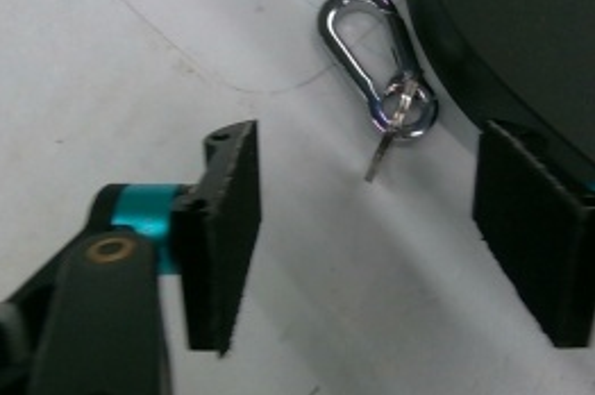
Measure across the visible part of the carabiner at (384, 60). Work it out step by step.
Actual size ≈ 1.9 cm
Edge pixels: (350, 78), (411, 47)
Size in pixels = sqrt((411 - 350)^2 + (78 - 47)^2) = 68 px
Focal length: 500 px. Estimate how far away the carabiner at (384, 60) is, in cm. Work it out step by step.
Distance = focal length * actual size / size in pixels = 500 * 1.9 / 68 = 14.0 cm
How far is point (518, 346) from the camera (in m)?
0.119
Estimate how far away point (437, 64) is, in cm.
13.4
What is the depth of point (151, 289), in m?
0.059
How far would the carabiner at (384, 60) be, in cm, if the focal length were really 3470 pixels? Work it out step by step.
Distance = focal length * actual size / size in pixels = 3470 * 1.9 / 68 = 97.0 cm
